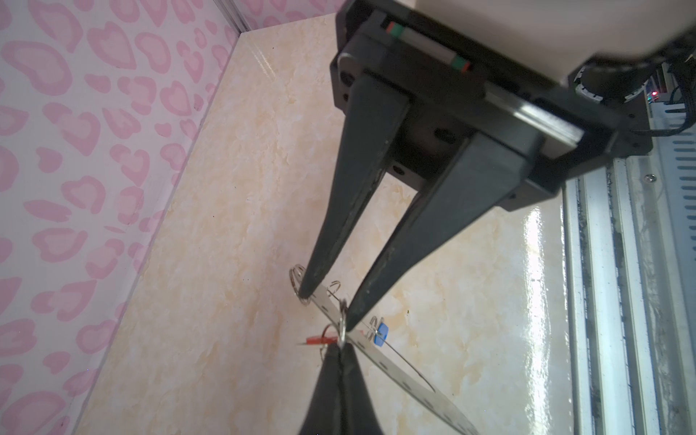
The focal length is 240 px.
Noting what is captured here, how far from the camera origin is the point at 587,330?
264 mm

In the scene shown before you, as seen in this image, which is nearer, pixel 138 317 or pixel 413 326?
pixel 413 326

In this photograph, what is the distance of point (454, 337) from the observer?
29.8cm

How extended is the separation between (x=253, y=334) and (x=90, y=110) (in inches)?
18.79

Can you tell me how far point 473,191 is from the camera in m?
0.077

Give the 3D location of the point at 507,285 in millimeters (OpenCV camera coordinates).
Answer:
(207, 78, 298)

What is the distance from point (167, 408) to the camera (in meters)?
0.389

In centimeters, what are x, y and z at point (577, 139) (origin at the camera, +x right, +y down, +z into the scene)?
(7.7, -2.3, 7.8)

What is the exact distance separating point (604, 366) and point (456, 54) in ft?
1.140

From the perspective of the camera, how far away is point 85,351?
0.461 meters

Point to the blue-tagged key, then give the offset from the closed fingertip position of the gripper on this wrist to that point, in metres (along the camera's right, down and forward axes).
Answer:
(380, 335), offset (0.056, 0.097, 0.230)

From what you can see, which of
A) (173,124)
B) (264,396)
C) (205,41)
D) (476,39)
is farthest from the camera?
(205,41)

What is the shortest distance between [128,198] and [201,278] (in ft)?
0.784

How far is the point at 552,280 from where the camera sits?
0.936 ft

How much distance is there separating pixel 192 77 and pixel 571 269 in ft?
2.657

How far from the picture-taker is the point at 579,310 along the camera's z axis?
271 mm

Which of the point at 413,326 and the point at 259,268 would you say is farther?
the point at 259,268

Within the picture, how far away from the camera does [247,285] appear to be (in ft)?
1.360
